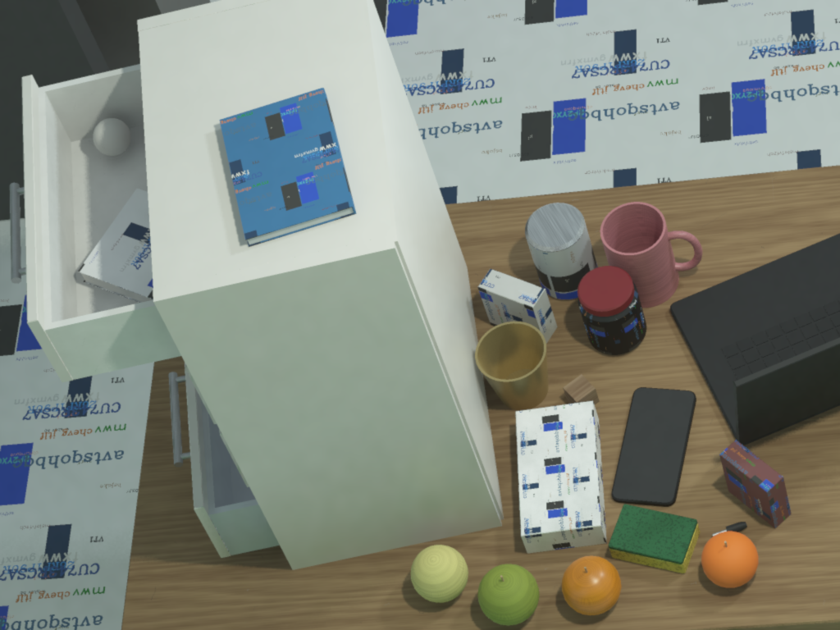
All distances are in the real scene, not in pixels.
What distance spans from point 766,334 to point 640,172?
3.385 ft

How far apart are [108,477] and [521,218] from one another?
0.99 m

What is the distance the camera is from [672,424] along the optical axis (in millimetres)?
3209

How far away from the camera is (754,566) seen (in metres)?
3.04

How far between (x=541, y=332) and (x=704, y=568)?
1.318 feet

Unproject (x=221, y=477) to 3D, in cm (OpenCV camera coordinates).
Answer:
(-23.7, 19.4, 323.1)

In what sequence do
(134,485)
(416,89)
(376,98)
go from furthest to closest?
(416,89) > (134,485) > (376,98)

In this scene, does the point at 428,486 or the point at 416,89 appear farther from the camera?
the point at 416,89

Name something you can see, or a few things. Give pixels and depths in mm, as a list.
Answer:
- box (755, 484): 3053 mm

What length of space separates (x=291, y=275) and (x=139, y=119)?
0.42 metres

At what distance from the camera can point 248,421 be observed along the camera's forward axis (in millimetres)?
2964

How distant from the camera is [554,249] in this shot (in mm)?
3271

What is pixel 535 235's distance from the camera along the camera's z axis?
3.29 metres

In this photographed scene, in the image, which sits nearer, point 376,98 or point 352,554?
point 376,98

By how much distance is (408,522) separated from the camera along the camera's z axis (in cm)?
316.3

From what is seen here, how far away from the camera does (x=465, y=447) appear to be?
10.006 ft

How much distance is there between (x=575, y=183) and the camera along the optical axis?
13.989ft

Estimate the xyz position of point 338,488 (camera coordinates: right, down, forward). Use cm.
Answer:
(-9.3, 19.8, 308.9)
